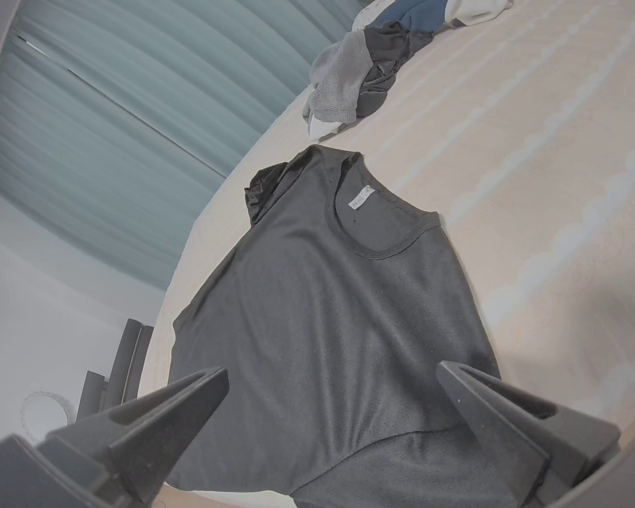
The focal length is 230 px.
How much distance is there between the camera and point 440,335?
125mm

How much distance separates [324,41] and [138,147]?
4.824 ft

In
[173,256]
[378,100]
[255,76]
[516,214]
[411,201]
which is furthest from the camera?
[173,256]

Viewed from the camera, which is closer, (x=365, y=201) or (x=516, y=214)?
(x=516, y=214)

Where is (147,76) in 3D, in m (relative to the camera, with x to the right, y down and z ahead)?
(-1.102, -1.132, 1.034)

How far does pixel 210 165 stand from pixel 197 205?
378 millimetres

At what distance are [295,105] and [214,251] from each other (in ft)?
2.502

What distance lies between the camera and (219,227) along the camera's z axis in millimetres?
739

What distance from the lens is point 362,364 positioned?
0.153 meters

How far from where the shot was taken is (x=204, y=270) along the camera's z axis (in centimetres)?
62.7

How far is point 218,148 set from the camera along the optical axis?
1.475 meters

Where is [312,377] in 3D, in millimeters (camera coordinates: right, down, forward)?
(-5, 103, 180)

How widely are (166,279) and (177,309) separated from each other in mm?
2019

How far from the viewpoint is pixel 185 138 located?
1.382m

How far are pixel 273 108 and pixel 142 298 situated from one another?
228.5 centimetres

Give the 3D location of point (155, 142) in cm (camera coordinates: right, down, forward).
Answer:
(-117.0, -79.7, 135.1)

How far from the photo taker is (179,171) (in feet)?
5.038

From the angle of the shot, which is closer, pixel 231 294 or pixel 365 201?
pixel 365 201

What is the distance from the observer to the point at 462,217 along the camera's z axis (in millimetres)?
153

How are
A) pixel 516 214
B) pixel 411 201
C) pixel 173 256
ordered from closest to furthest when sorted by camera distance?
pixel 516 214
pixel 411 201
pixel 173 256

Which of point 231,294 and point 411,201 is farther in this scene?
point 231,294

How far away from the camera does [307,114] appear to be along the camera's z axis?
49.1 cm

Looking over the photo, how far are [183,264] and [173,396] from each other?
3.717ft
